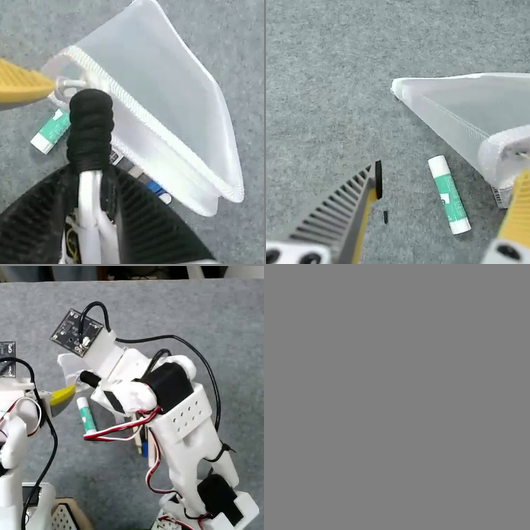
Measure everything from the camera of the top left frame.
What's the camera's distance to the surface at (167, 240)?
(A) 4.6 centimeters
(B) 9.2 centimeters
B
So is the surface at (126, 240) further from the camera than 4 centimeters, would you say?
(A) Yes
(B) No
A
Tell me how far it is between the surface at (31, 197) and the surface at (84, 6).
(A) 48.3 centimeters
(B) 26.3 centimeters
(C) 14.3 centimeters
B
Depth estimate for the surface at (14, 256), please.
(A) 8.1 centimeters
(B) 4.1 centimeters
A
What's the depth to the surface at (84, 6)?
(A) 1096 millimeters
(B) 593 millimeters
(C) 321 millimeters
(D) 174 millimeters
C
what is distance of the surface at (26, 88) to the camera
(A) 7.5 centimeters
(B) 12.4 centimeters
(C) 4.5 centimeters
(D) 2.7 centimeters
B
